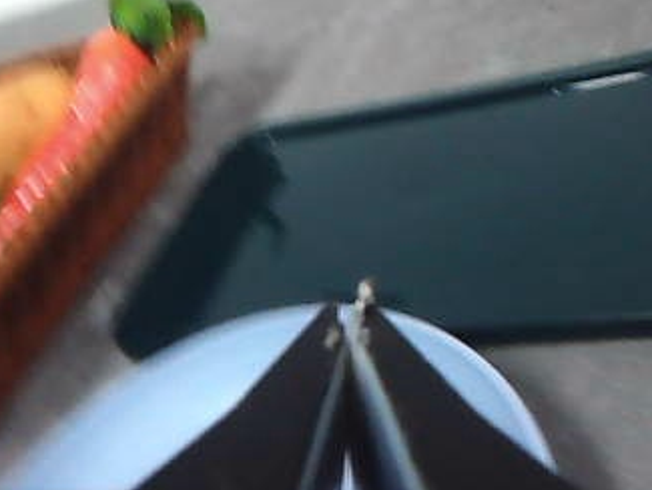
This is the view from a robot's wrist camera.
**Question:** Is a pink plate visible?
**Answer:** no

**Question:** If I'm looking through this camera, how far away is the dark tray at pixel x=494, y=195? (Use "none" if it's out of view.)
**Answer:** 361mm

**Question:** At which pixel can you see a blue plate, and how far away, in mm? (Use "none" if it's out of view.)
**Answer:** x=155, y=426, 335mm

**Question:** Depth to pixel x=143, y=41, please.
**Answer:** 491mm

